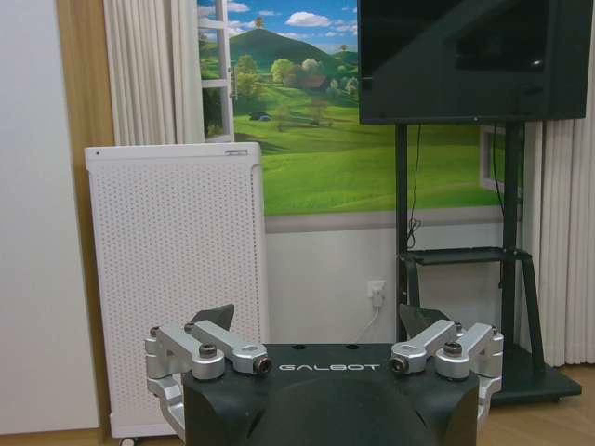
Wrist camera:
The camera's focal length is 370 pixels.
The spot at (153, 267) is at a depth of 1.22 m.
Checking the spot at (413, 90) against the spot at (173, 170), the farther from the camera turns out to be the spot at (413, 90).
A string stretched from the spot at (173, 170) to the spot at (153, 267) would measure 0.33 m.
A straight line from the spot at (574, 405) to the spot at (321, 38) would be 1.88 m long.
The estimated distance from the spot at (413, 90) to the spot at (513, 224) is 0.78 m.
